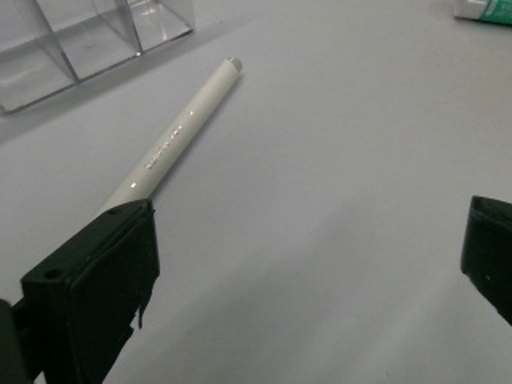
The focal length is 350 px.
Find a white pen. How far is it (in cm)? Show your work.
Pixel: (175, 136)
Edge pixels: (163, 134), (183, 150)
Size in the image = sqrt((183 - 163)^2 + (150 - 134)^2) = 26 px
Physical size: about 1.2 cm
Distance = focal length * physical size / size in the image = 350 * 1.2 / 26 = 16.2 cm
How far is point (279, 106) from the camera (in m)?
0.19
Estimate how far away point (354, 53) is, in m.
0.22
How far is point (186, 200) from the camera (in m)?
0.16
